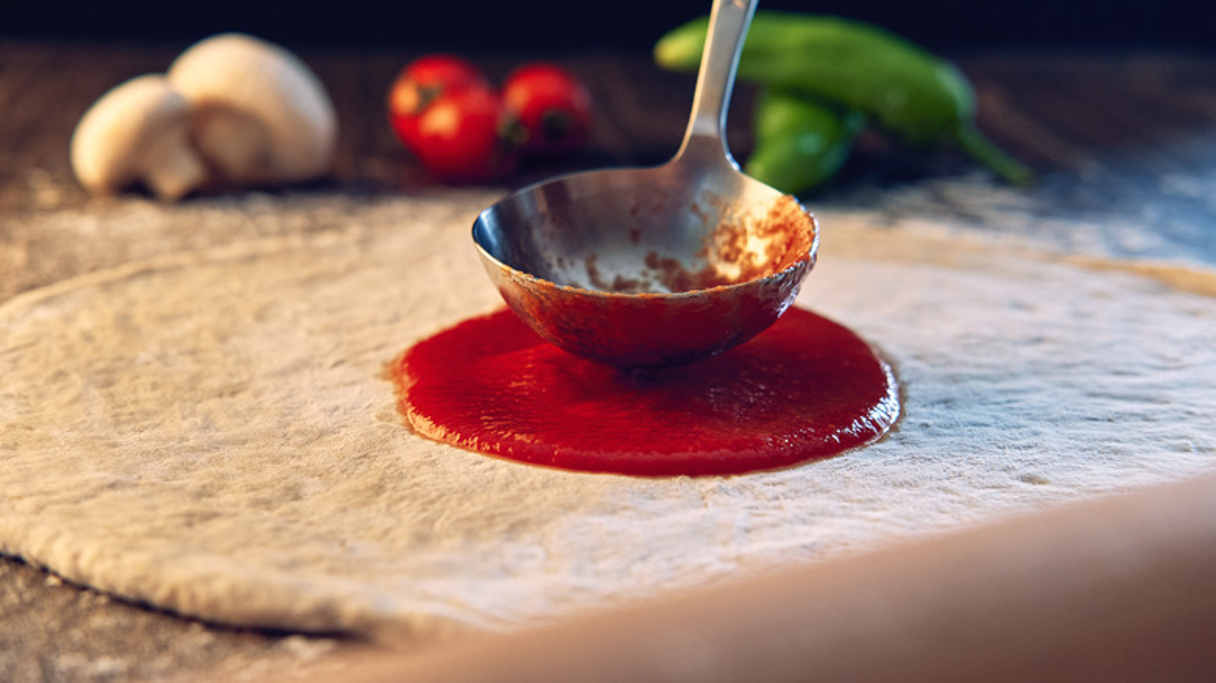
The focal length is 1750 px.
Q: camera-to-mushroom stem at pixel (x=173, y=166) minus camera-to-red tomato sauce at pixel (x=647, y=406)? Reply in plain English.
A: Roughly 5.9 in farther from the camera.
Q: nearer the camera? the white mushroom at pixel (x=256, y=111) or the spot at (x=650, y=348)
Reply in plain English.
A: The closer one is the spot at (x=650, y=348).
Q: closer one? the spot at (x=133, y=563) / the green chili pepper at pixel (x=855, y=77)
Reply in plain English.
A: The spot at (x=133, y=563) is closer to the camera.
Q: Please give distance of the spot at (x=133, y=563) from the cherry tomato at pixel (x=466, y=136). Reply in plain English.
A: It comes to 10.2 in.
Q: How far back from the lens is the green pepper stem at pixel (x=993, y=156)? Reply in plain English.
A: Estimated at 23.5 in.
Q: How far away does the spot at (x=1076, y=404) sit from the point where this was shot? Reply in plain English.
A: Around 16.4 in.
